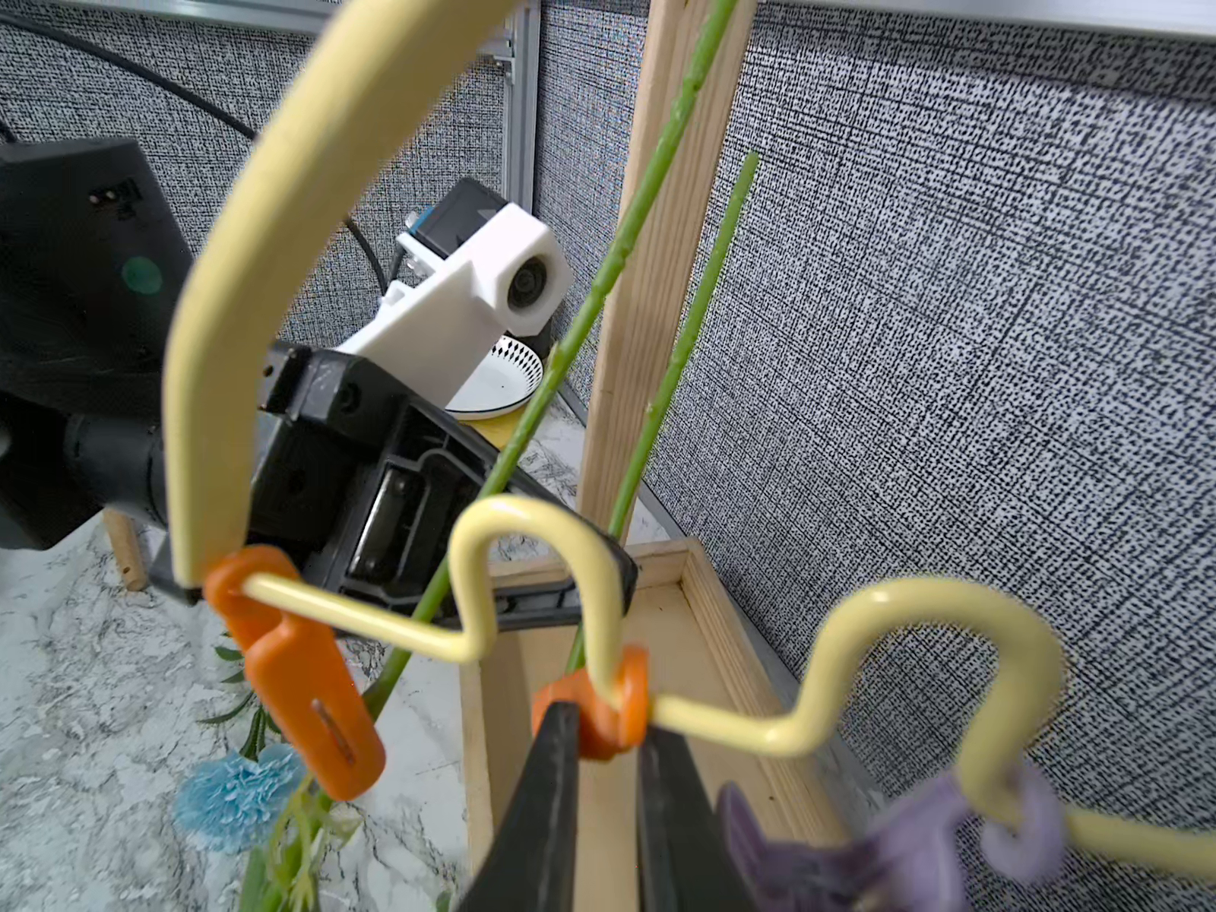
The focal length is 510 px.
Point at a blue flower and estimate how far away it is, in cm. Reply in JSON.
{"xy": [234, 796], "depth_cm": 31.2}
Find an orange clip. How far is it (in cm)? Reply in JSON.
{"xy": [299, 679], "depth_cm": 11.5}
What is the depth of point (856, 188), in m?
0.363
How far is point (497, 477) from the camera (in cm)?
14.0
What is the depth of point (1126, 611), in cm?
27.3
